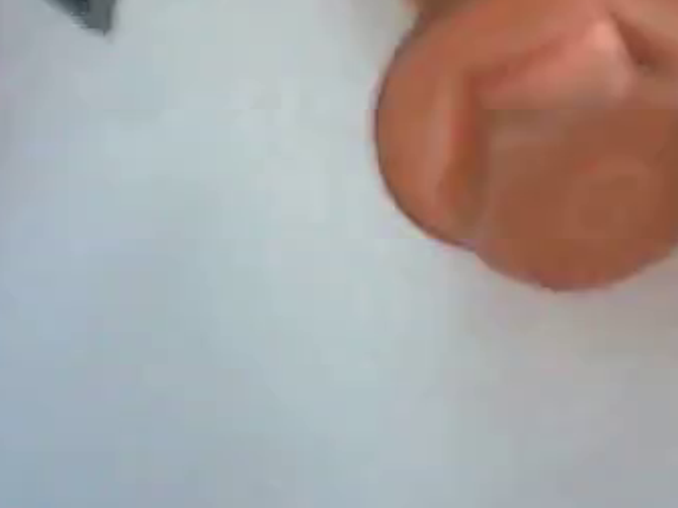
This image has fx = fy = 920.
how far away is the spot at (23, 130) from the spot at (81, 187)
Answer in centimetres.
1.1 cm
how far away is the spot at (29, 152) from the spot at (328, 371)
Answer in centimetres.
5.9 cm
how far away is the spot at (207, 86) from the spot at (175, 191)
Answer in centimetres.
1.6 cm
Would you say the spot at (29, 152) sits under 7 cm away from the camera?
no
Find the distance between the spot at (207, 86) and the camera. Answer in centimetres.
12.0 cm
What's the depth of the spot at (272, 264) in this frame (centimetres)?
13.8 cm
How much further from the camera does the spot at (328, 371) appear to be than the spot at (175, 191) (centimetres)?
2.4 cm
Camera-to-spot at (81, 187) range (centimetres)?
12.4 cm
